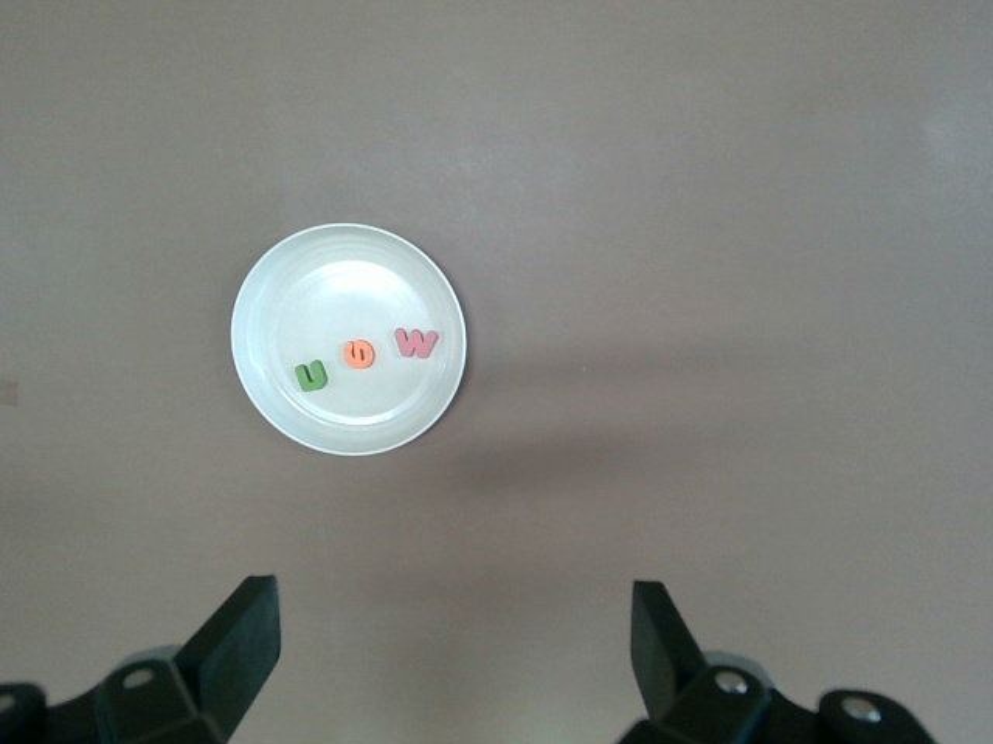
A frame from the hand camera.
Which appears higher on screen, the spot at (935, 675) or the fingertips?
the fingertips

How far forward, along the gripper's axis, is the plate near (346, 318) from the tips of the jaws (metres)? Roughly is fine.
0.37m

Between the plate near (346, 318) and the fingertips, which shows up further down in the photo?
the fingertips

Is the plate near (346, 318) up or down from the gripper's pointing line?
up

